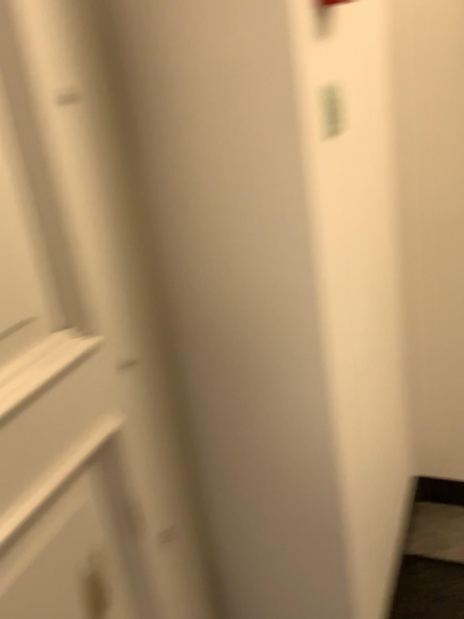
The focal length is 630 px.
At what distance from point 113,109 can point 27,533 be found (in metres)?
0.59

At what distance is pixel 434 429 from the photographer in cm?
190

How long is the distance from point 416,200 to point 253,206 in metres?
0.80

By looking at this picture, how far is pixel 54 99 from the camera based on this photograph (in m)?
0.80

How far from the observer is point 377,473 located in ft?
4.61

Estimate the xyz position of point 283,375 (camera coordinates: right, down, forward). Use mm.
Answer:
(91, 118, 1123)

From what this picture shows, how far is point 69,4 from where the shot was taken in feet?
2.74

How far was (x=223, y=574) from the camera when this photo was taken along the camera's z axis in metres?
1.40

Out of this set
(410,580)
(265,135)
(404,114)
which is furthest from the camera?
(410,580)

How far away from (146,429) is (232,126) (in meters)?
0.51

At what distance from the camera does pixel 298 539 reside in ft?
4.18

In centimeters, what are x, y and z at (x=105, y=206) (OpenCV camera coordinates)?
(-19, -15, 92)

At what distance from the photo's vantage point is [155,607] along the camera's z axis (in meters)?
1.12

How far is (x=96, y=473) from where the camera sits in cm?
95

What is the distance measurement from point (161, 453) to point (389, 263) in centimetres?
75

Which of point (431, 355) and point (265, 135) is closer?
point (265, 135)

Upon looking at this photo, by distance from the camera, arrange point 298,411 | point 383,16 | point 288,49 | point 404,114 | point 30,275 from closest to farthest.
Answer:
point 30,275 < point 288,49 < point 298,411 < point 383,16 < point 404,114

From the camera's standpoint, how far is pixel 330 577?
1.28 metres

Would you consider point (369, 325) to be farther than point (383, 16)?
No

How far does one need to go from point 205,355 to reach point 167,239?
224 millimetres

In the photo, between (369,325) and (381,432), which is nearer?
(369,325)

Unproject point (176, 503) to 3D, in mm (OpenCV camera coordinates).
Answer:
(-99, 345, 1142)

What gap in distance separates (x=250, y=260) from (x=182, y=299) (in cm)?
15
